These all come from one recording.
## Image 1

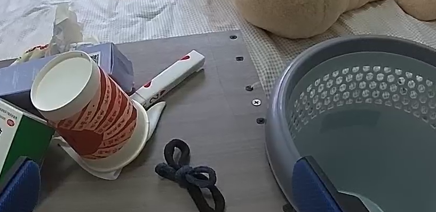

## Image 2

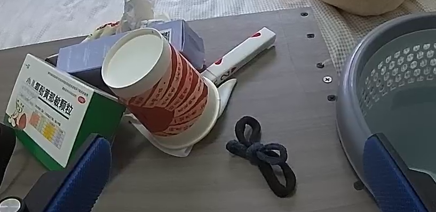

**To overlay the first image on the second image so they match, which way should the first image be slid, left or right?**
Right.

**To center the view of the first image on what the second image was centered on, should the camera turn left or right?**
Left.

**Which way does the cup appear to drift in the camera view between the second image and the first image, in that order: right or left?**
Left.

